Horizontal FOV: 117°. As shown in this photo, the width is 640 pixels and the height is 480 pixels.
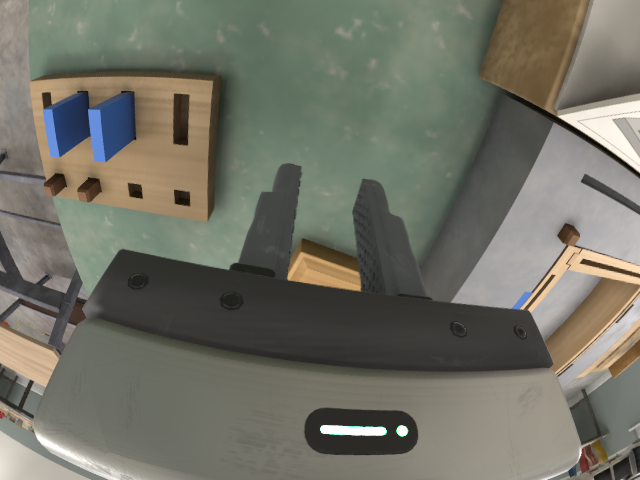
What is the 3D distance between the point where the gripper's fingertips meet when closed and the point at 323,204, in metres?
0.108

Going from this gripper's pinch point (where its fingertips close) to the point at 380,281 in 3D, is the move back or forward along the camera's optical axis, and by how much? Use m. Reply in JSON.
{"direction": "back", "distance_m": 0.055}

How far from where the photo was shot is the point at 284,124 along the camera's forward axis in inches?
8.48

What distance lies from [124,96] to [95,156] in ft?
0.148

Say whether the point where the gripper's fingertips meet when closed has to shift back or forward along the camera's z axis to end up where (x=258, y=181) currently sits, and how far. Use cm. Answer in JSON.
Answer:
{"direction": "forward", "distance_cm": 9.4}

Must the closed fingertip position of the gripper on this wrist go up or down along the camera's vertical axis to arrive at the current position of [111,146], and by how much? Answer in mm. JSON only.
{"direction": "up", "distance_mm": 37}

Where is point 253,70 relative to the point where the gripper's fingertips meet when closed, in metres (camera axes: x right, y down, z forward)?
(-0.049, -0.091, 0.039)

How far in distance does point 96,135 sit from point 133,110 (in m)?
0.042

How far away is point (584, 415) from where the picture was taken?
2.753 meters

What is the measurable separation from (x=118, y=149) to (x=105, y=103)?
0.115 feet

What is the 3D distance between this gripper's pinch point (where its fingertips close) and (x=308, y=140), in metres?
0.088

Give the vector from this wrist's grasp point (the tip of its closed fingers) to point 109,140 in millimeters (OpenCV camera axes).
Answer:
(-140, -40, 13)

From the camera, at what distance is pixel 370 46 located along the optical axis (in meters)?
0.179

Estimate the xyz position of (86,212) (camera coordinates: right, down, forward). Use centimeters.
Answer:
(-24.3, -2.9, 26.2)

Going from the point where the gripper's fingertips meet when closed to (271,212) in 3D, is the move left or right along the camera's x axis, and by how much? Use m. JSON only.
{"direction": "left", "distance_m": 0.021}

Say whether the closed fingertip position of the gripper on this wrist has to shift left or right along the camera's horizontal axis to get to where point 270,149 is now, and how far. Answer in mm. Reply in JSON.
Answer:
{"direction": "left", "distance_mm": 41}

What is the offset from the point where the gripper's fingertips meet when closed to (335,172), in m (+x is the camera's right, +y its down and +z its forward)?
(0.008, -0.028, 0.089)

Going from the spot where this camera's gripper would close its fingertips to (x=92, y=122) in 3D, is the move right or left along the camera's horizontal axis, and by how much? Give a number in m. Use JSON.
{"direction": "left", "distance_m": 0.144}

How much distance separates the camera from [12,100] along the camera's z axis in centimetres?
82.1

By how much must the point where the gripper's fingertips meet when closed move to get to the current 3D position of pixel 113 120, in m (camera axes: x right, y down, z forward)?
(-0.137, -0.053, 0.011)
